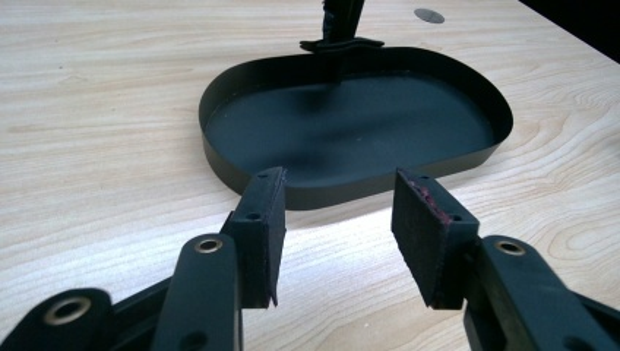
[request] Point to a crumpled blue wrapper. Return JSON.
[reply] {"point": null}
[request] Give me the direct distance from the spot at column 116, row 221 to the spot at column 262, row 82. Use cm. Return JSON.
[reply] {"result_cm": 17.6}
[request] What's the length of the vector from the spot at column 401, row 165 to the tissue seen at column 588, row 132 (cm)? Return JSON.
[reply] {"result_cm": null}
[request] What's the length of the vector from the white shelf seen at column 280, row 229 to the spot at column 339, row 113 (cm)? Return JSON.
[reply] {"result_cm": null}
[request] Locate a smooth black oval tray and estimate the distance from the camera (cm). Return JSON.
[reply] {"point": [468, 157], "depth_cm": 26.3}
